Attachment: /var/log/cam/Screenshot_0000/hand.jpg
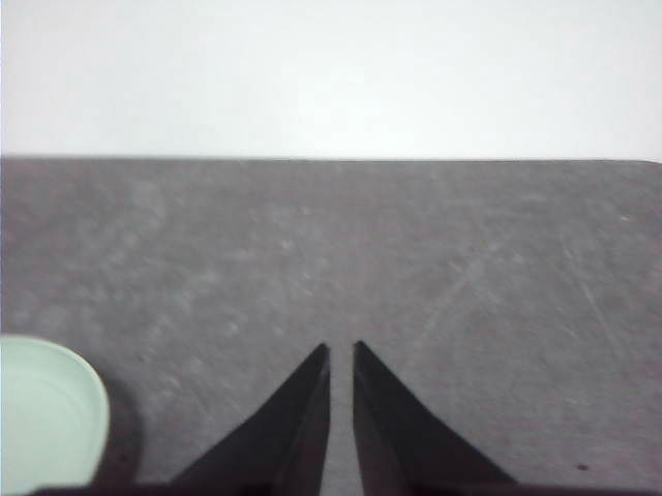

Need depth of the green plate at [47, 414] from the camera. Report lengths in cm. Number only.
27.5

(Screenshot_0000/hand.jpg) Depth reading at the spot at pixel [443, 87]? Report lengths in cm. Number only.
67.0

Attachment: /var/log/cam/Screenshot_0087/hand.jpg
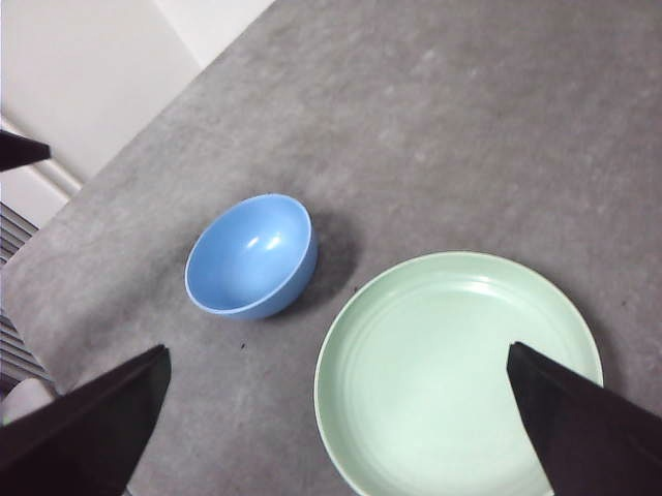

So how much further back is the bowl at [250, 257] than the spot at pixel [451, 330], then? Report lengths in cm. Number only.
13.0

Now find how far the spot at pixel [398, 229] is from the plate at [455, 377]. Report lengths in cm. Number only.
15.9

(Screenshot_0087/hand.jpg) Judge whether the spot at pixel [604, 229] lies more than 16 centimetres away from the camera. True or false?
True.

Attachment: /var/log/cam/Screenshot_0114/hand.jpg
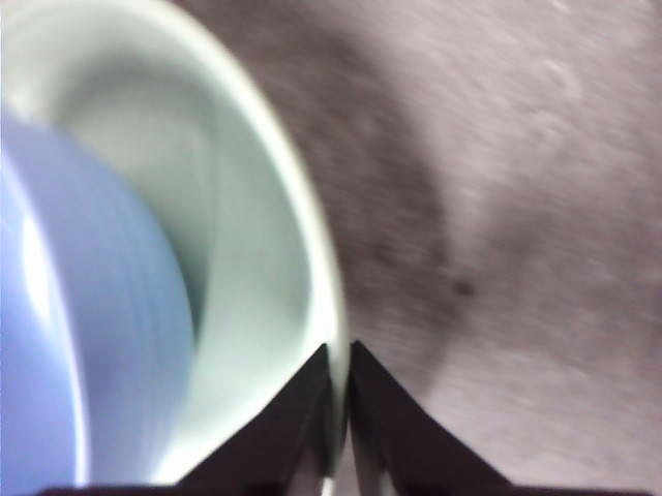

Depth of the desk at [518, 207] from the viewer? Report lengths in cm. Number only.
12.4

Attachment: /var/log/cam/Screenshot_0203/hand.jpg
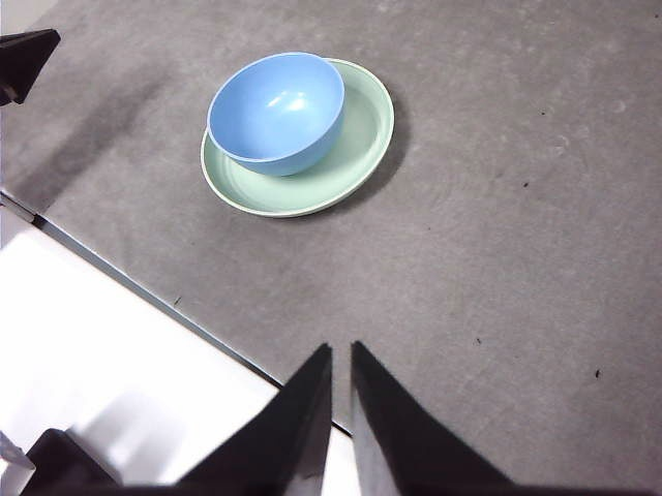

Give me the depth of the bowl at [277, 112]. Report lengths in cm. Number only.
49.8

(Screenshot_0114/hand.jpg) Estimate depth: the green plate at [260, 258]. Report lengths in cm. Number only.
12.8

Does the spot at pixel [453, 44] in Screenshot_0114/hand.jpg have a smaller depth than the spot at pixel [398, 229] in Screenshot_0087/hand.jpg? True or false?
True.

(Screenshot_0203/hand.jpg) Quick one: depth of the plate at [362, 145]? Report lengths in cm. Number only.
46.2

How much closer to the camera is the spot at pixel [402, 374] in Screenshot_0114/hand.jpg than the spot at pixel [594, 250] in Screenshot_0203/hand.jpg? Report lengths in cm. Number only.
23.1

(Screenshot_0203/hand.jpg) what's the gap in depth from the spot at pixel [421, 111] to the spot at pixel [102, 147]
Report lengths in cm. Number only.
7.9

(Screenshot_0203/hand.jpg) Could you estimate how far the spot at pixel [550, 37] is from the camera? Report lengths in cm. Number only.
48.4

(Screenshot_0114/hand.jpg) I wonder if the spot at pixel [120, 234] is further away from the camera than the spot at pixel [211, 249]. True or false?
False.

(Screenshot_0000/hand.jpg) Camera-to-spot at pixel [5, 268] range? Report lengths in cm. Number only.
43.0

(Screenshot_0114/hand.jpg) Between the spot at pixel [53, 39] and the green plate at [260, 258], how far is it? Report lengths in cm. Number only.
9.4

